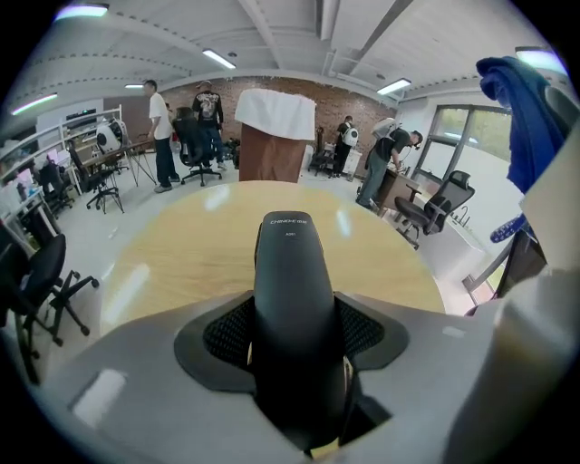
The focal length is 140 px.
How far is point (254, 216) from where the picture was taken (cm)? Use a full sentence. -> Point (254, 216) appears at a camera distance of 28.2 centimetres.
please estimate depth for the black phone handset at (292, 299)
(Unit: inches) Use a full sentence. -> The black phone handset at (292, 299) is at a depth of 3.8 inches.
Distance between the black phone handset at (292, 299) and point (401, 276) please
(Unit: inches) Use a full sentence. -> From the black phone handset at (292, 299) to point (401, 276) it is 9.4 inches.
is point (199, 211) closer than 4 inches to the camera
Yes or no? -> No
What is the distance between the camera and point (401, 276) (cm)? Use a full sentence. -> The estimated depth of point (401, 276) from the camera is 21.0 centimetres.
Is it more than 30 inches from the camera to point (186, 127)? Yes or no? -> Yes
